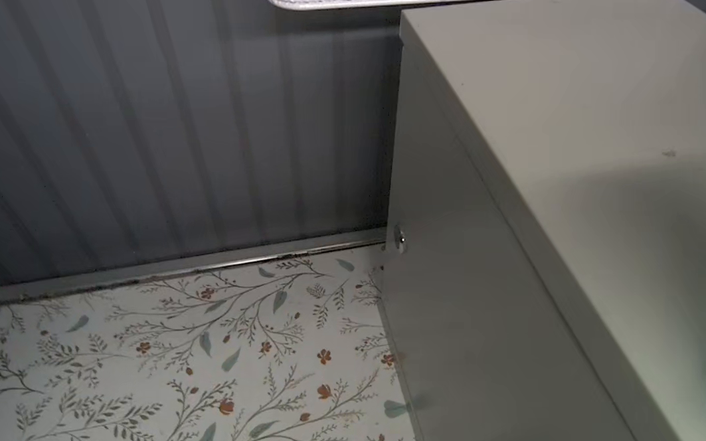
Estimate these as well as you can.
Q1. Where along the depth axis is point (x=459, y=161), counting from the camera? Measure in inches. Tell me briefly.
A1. 10.1 inches from the camera.

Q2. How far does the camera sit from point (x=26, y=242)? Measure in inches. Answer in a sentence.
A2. Point (x=26, y=242) sits about 22.4 inches away.

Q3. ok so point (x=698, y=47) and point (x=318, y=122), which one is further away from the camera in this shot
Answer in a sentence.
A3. Point (x=318, y=122) is farther.

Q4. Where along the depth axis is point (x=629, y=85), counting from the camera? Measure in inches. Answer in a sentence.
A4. That's 9.9 inches.

